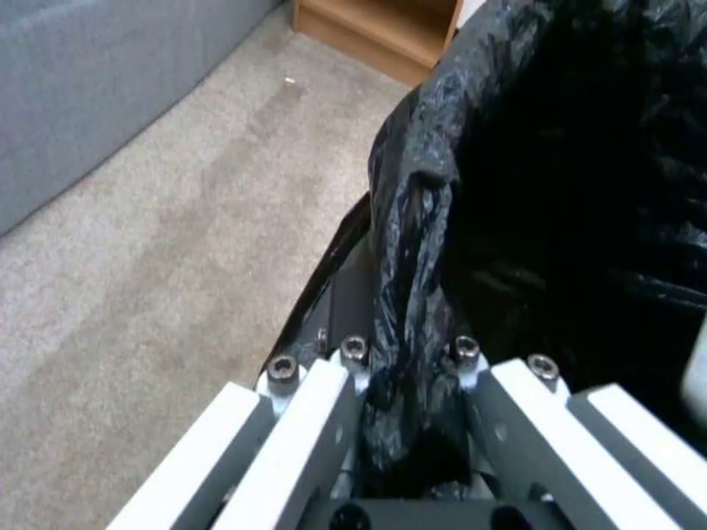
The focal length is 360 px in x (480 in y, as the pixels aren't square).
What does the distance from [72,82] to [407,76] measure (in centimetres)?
70.4

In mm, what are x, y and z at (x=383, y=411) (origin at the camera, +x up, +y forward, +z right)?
(-29, 96, 8)

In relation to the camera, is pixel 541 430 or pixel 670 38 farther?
pixel 670 38

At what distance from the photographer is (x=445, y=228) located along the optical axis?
4.18 inches

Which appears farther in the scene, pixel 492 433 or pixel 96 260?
pixel 96 260

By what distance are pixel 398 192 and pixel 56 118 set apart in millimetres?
528

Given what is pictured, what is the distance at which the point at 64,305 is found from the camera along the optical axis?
0.417 meters

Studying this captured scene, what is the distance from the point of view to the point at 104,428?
36.4cm

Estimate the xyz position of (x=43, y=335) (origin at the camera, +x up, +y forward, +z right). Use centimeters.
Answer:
(-5.9, 39.5, -34.2)

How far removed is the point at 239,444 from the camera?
0.076 metres

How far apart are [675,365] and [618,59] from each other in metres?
0.123

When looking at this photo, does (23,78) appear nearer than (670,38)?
No

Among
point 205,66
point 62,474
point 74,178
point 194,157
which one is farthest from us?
point 205,66

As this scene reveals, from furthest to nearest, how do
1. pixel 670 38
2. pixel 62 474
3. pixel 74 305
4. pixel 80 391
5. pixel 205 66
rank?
pixel 205 66
pixel 74 305
pixel 80 391
pixel 62 474
pixel 670 38

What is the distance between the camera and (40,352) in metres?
0.386

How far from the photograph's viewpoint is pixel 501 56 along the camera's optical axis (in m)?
0.136

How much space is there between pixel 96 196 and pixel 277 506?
1.892ft

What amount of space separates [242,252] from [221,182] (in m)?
0.120

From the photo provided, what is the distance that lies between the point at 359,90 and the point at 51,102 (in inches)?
23.19

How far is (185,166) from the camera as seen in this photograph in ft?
1.903

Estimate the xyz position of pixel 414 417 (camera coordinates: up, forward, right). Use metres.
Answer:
(-0.030, 0.093, 0.016)

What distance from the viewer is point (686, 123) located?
15.5 centimetres

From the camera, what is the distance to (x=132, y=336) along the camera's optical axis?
419 millimetres
